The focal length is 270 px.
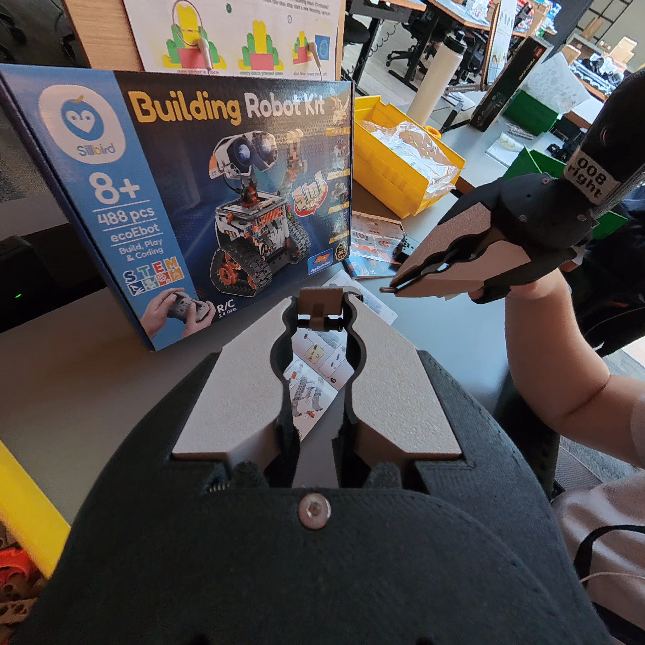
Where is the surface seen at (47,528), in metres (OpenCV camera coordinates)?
(-0.185, 0.138, 0.182)

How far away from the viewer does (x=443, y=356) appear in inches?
17.62

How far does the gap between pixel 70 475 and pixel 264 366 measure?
0.920 feet

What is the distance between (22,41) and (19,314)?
8.293 feet

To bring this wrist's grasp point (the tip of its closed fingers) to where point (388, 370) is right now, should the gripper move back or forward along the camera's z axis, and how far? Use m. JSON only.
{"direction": "back", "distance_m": 0.066}

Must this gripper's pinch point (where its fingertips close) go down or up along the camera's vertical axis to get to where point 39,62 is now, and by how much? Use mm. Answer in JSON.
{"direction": "up", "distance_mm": 1478}

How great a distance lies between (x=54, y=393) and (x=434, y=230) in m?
0.384

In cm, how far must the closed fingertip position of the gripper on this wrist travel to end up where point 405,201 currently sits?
52.5

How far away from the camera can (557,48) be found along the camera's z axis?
4319 mm

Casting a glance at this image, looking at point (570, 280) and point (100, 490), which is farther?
point (570, 280)

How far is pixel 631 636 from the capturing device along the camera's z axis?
0.211 meters

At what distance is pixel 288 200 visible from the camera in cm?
32.3

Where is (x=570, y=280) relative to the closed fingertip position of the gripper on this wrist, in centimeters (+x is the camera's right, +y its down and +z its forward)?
(91.5, -14.2, 84.4)

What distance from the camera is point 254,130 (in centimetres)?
26.4

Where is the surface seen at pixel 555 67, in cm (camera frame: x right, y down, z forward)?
(97.0, -106.2, 112.6)

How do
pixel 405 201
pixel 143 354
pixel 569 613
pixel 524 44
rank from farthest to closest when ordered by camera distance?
pixel 524 44
pixel 405 201
pixel 143 354
pixel 569 613

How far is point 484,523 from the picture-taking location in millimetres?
52

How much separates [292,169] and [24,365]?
342mm

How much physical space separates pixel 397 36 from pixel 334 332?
19.810 ft

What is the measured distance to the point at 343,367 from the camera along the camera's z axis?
0.373 meters

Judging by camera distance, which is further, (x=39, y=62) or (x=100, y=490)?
(x=39, y=62)

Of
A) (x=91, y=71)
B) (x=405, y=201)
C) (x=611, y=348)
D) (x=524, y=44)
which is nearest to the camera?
(x=91, y=71)

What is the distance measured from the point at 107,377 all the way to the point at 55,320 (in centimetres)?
9.0

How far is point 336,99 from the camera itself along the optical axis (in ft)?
1.033

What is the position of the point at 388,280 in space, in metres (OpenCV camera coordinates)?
(0.123, -0.077, 0.501)

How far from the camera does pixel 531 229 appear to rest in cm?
20.9

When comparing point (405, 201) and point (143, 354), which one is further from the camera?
point (405, 201)
